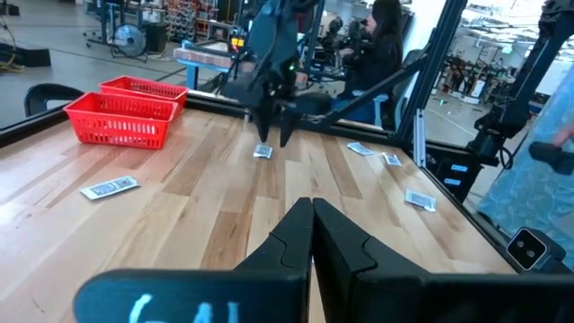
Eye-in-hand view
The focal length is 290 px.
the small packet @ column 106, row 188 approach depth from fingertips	24.6cm.
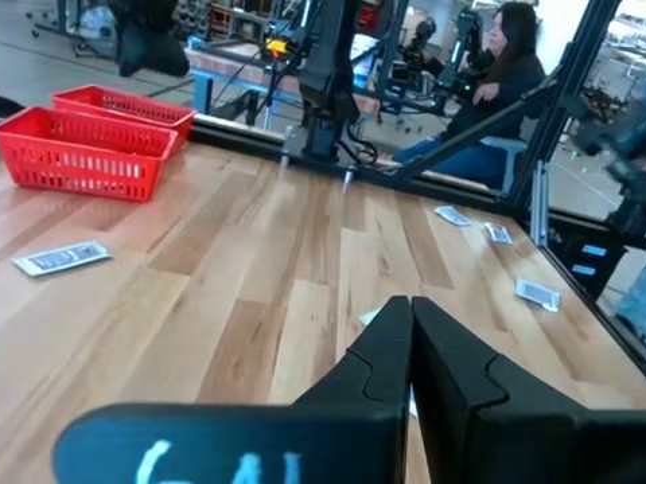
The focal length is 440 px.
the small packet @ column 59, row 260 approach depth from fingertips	23.7cm.
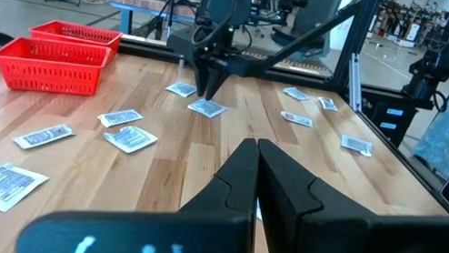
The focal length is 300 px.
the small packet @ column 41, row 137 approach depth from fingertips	23.8cm.
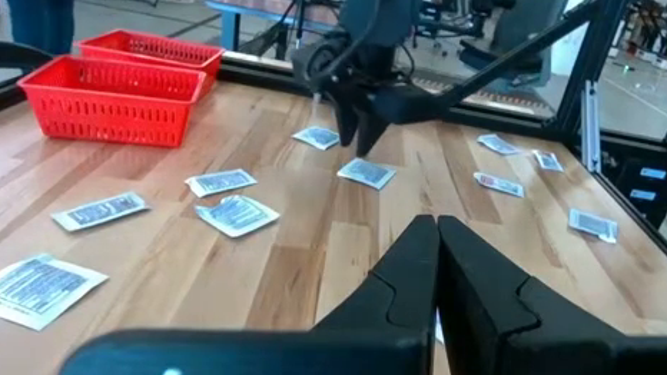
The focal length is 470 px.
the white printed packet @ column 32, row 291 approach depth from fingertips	14.8cm.
